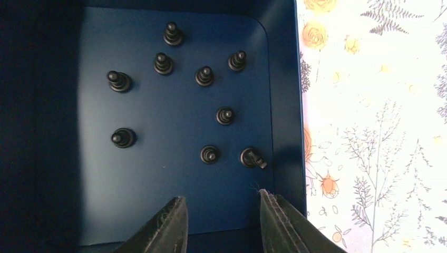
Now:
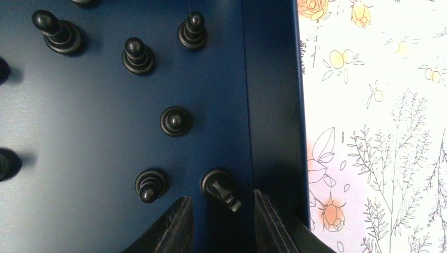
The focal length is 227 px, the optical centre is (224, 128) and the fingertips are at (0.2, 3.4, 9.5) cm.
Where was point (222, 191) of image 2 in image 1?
[255, 156]
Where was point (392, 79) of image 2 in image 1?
[376, 91]
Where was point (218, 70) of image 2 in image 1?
[252, 84]
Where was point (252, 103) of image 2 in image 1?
[274, 105]
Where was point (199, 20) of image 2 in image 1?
[243, 55]
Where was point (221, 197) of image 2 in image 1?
[254, 160]
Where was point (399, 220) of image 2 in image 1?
[382, 194]
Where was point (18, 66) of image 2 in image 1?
[140, 84]
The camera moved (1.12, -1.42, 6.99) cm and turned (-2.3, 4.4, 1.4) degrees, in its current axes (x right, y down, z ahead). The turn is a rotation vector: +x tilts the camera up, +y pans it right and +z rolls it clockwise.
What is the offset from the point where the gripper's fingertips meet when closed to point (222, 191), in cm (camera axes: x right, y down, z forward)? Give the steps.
In image 1: (255, 156)
Lens distortion: small
Without the rotation = (255, 156) rotated by (2.3, -4.4, -1.4) degrees = (238, 146)
Parallax in y = 146 − 191 = -45 px
Pixels from centre = 146 − 128 = 18 px
Depth = (focal length × move down − pixels from centre × move ahead) ÷ parallax = (227 × (-1.42) − 18 × 6.99) ÷ (-45) = (-322.34 − 125.82) ÷ (-45) = -448.16 ÷ (-45) = 10.0 cm
Right of the camera = (x − centre x) × depth ÷ focal length = (222 − 224) × 10.0 ÷ 227 = -0.1 cm
Down from the camera = (y − centre y) × depth ÷ focal length = (191 − 128) × 10.0 ÷ 227 = 2.8 cm
From the fingertips = (right, down, depth) − fingertips = (-0.1, 2.8, 10.0) − (0.2, 3.4, 9.5) = (-0.3, -0.6, 0.5) cm
Is that point where the fingertips would close? maybe
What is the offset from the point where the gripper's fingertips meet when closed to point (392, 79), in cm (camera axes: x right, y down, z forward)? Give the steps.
In image 1: (376, 91)
Lens distortion: small
Without the rotation = (376, 91) rotated by (2.3, -4.4, -1.4) degrees = (352, 80)
Parallax in x = 352 − 392 = -40 px
Pixels from centre = 352 − 224 = 128 px
Depth = (focal length × move right − pixels from centre × move ahead) ÷ parallax = (227 × 1.12 − 128 × 6.99) ÷ (-40) = (254.24 − 894.72) ÷ (-40) = -640.48 ÷ (-40) = 16.0 cm
Right of the camera ≈ 12.0 cm
Down from the camera ≈ -3.5 cm
From the fingertips = (right, down, depth) − fingertips = (12.0, -3.5, 16.0) − (0.2, 3.4, 9.5) = (11.8, -6.9, 6.5) cm
Is that point where the fingertips would close? no
